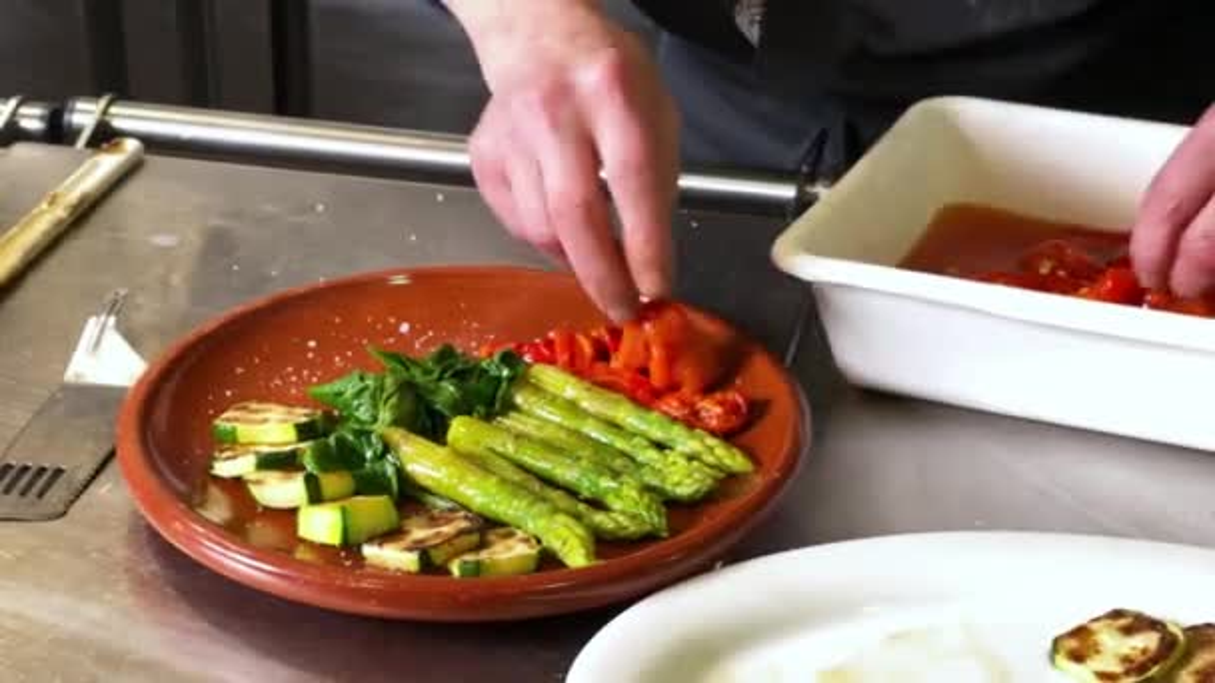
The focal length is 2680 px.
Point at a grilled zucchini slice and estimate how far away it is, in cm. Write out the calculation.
Location: (426, 542)
Endpoints: (364, 558), (480, 524)
Span in pixels = √((480 - 364)² + (558 - 524)²) = 121 px
Actual span ≈ 5.0 cm
Depth = focal length × actual span / span in pixels = 2680 × 5.0 / 121 = 110.7 cm
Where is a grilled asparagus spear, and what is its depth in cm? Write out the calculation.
Location: (640, 420)
Endpoints: (528, 370), (754, 468)
Span in pixels = √((754 - 528)² + (468 - 370)²) = 246 px
Actual span ≈ 11.2 cm
Depth = focal length × actual span / span in pixels = 2680 × 11.2 / 246 = 122.0 cm
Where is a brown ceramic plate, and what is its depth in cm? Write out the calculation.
Location: (340, 346)
Endpoints: (118, 424), (796, 466)
Span in pixels = √((796 - 118)² + (466 - 424)²) = 679 px
Actual span ≈ 30.7 cm
Depth = focal length × actual span / span in pixels = 2680 × 30.7 / 679 = 121.2 cm
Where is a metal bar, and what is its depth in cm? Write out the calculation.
Location: (382, 152)
Endpoints: (64, 116), (814, 194)
Span in pixels = √((814 - 64)² + (194 - 116)²) = 754 px
Actual span ≈ 44.2 cm
Depth = focal length × actual span / span in pixels = 2680 × 44.2 / 754 = 157.1 cm
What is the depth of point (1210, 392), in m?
1.20
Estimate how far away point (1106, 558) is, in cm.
112.0
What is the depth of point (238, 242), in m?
1.46
